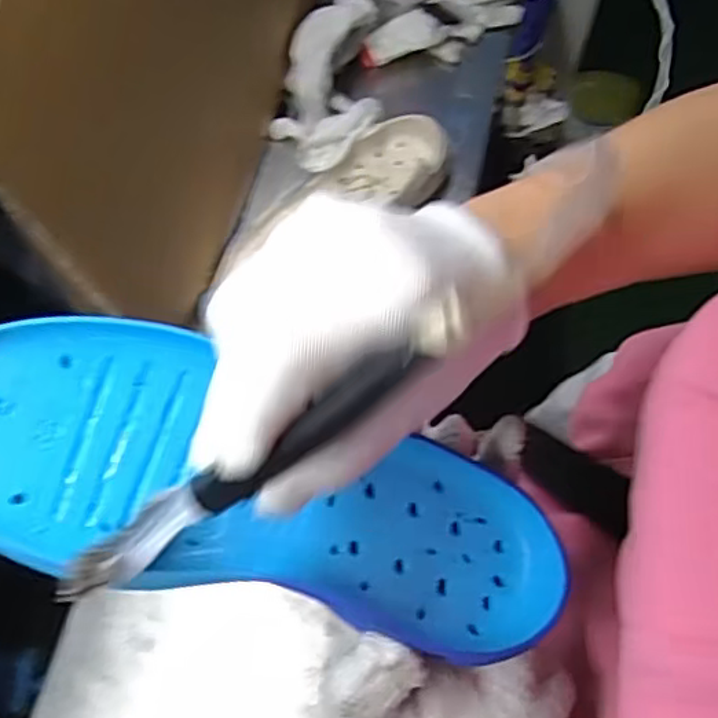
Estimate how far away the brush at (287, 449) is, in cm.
24.1
